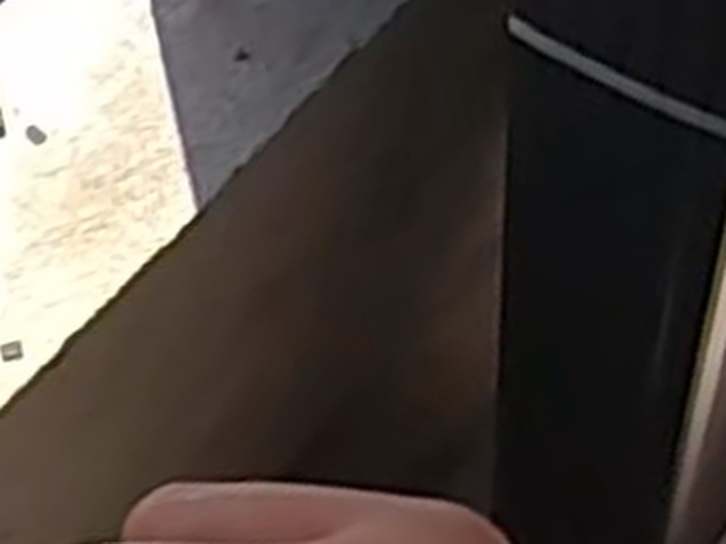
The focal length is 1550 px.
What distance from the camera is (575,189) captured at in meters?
0.921

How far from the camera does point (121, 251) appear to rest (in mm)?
817

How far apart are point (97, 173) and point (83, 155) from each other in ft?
0.047

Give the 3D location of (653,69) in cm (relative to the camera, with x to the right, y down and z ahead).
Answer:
(13.8, -10.0, 78.6)

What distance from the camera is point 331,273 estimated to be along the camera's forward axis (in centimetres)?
138.3

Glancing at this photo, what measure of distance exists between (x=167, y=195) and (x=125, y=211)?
25mm

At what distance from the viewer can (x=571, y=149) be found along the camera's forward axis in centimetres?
90.0

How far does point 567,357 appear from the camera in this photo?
104.2 centimetres

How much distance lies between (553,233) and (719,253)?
124mm

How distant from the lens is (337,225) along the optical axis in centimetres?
136.0

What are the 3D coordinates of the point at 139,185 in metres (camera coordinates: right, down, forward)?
(-0.121, -0.047, 0.837)

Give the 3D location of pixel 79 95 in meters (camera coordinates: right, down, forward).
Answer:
(-0.160, -0.100, 0.864)

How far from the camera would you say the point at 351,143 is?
4.300 ft

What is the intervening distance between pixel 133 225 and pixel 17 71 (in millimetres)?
122

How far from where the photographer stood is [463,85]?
126.7 centimetres

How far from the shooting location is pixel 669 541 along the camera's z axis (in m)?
1.137
